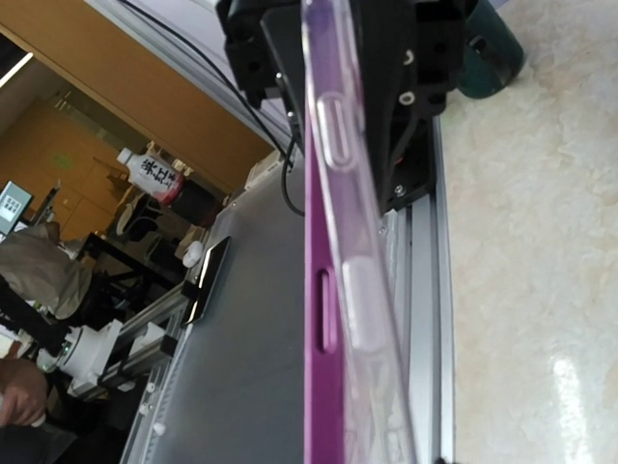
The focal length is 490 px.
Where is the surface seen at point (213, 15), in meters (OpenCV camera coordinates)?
(-0.135, -0.322, 0.691)

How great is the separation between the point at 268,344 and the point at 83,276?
2.66m

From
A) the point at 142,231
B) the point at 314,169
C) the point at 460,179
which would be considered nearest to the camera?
the point at 314,169

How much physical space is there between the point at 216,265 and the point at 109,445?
19.17 inches

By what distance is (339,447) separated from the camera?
0.09 meters

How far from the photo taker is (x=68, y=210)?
5.83 metres

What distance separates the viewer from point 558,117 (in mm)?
394

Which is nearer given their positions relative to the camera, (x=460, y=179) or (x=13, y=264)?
(x=460, y=179)

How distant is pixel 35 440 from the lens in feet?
3.08

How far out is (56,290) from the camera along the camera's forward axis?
8.770 ft

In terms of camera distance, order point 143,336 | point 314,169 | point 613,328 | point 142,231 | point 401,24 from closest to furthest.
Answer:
point 314,169 < point 401,24 < point 613,328 < point 143,336 < point 142,231

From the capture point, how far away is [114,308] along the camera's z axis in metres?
3.18

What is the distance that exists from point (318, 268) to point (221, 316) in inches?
24.80

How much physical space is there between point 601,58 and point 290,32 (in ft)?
1.17

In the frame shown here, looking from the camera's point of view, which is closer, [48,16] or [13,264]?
[48,16]

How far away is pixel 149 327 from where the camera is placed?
2.833 feet

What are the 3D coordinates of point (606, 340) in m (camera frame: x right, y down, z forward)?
(0.178, 0.064, 0.259)

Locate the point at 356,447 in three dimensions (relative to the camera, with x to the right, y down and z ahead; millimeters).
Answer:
(10, 40, 86)

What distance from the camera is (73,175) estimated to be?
19.189ft

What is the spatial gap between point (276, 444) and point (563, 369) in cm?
27.5

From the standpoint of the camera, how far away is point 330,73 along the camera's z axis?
11.5 cm

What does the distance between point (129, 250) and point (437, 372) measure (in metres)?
3.62

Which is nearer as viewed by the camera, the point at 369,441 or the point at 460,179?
the point at 369,441
